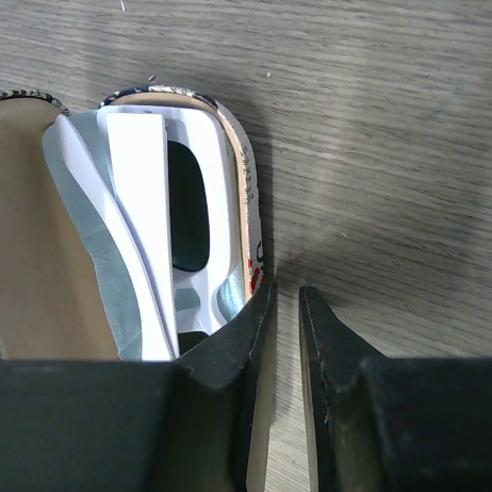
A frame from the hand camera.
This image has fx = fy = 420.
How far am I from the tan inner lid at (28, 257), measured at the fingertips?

About 3.3 in straight-line.

